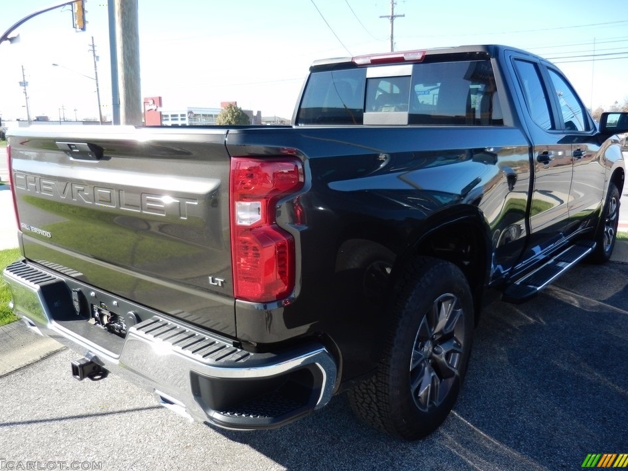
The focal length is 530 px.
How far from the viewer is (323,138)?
1991 mm

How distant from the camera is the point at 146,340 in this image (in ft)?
6.71

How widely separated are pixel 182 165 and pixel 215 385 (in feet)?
2.65

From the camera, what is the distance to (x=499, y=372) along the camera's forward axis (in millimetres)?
3412

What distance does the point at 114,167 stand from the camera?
7.30ft

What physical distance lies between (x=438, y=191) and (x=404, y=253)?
0.39 m

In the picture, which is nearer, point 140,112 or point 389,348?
point 389,348

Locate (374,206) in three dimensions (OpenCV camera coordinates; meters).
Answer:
(0.24, -0.12, 2.14)

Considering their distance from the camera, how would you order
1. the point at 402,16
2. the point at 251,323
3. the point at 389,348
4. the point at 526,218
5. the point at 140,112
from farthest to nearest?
1. the point at 402,16
2. the point at 140,112
3. the point at 526,218
4. the point at 389,348
5. the point at 251,323

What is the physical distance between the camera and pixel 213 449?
2647 mm

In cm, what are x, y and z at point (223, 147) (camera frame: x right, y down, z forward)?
(-32, -31, 185)

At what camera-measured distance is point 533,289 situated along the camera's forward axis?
3.46 m

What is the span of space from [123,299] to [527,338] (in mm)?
2920

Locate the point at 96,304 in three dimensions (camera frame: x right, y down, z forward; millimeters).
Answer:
(-1055, 336, 2572)

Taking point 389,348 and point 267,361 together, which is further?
point 389,348

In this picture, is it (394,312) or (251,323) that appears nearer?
(251,323)

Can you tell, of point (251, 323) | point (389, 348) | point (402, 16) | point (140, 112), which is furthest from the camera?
point (402, 16)

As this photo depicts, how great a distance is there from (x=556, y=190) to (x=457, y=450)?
221 cm

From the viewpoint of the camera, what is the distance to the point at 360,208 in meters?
2.08

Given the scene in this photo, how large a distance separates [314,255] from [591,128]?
4.08 meters

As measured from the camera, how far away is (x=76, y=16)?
14.6 meters

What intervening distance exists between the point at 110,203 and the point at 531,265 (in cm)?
299

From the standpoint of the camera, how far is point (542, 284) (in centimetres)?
356
